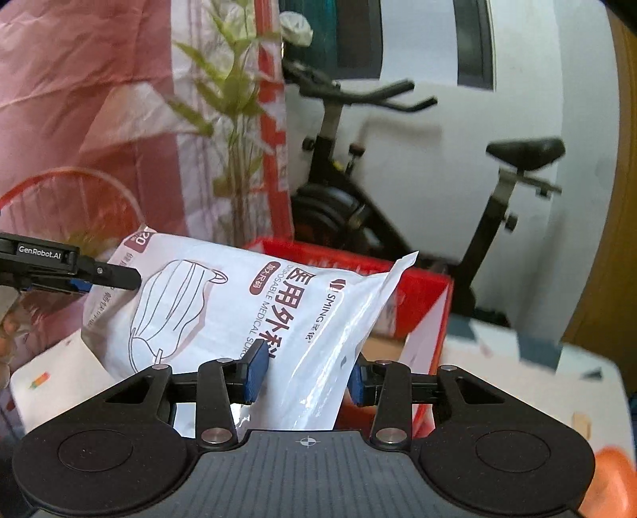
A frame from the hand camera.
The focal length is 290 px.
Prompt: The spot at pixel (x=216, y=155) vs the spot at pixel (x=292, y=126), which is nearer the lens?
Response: the spot at pixel (x=216, y=155)

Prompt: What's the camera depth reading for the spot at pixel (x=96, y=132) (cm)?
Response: 39.8 cm

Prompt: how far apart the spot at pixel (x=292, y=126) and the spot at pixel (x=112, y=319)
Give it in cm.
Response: 111.6 cm

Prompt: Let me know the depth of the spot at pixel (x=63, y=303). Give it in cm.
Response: 43.5 cm

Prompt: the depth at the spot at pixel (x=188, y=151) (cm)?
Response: 60.2 cm

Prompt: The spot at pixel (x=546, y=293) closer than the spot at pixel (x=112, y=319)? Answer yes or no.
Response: no

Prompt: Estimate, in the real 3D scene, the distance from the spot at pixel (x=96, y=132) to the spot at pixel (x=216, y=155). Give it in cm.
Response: 32.2 cm

